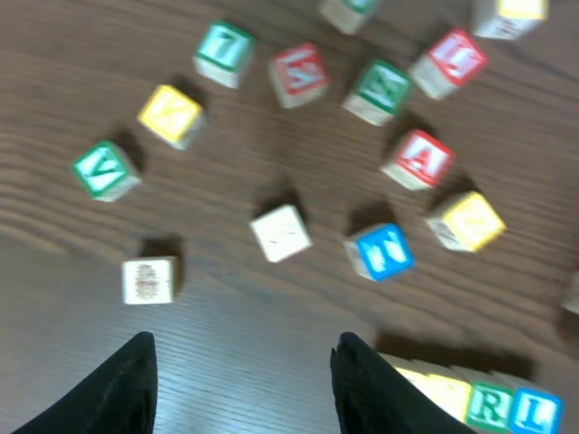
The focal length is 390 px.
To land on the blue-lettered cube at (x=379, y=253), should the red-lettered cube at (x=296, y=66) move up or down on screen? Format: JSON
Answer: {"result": "down"}
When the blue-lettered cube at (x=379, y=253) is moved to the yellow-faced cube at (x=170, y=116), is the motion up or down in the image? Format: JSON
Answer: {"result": "up"}
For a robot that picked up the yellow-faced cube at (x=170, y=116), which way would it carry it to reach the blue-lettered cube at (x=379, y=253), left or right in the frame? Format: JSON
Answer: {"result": "right"}
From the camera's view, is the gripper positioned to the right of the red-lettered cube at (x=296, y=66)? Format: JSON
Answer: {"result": false}
